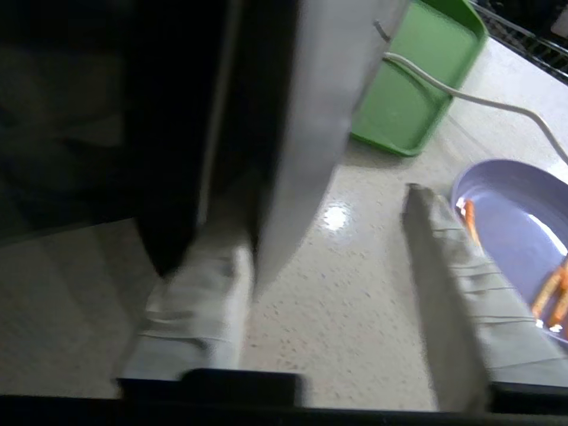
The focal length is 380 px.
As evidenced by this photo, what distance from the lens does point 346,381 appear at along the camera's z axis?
0.25m

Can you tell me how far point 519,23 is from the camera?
2.694ft

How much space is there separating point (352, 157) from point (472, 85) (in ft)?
0.75

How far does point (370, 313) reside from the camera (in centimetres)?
27.4

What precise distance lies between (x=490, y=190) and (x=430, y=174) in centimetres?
7.4

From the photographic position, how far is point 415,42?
462mm

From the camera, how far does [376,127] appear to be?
37.0cm

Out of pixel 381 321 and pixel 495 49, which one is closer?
pixel 381 321

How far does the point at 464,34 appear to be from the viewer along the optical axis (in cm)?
50.9

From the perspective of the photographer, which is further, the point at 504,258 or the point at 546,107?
the point at 546,107

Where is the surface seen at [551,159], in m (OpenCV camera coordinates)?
(0.315, -0.063, 0.433)

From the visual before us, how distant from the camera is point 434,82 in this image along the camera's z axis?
1.401 feet

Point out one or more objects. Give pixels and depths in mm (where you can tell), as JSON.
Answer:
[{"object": "white cable", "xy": [509, 107]}, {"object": "green tray", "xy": [407, 94], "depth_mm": 409}]

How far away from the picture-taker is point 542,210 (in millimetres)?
396

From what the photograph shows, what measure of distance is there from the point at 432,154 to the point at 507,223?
0.333 feet

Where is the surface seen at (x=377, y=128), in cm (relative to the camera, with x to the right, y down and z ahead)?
(9.1, -8.3, 36.9)

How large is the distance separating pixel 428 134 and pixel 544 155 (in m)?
0.17

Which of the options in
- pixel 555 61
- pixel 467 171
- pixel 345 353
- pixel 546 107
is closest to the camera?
pixel 345 353
